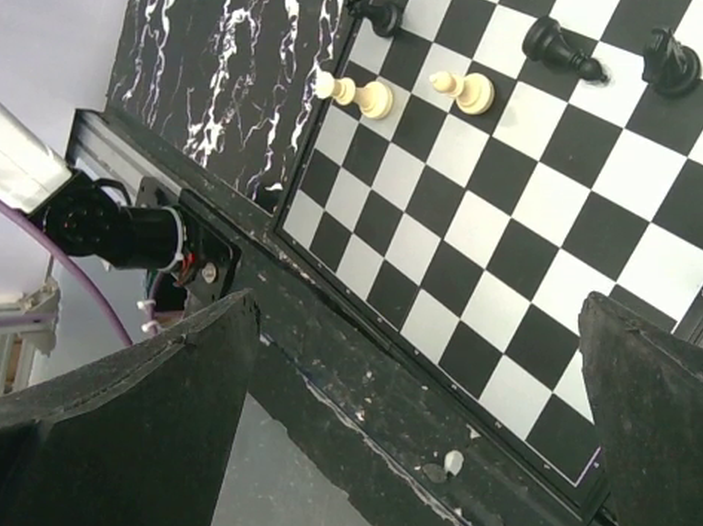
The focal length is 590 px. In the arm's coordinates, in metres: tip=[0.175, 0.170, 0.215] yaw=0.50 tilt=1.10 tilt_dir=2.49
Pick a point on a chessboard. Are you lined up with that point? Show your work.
Chessboard: at (468, 229)
Where the gripper would land if lowered straight down: (647, 292)
Gap right in the image ≈ -0.105 m
Gap up in the image ≈ 0.037 m
Image right, in the arm's axes = (cos(yaw), sin(yaw)) = (cos(0.50), sin(0.50)) = (0.878, 0.479)
Image up, in the arm's axes = (-sin(yaw), cos(yaw)) = (-0.479, 0.878)
Move = gap right × image right + gap up × image up = -0.105 × (0.878, 0.479) + 0.037 × (-0.479, 0.878) = (-0.110, -0.018) m
Goal = tip + move = (0.175, 0.170) + (-0.110, -0.018) = (0.065, 0.152) m
Distance to move = √((-0.110)² + (-0.018)²) = 0.111 m
Lined up (within 0.02 m)? 0.111 ≥ 0.02, so no
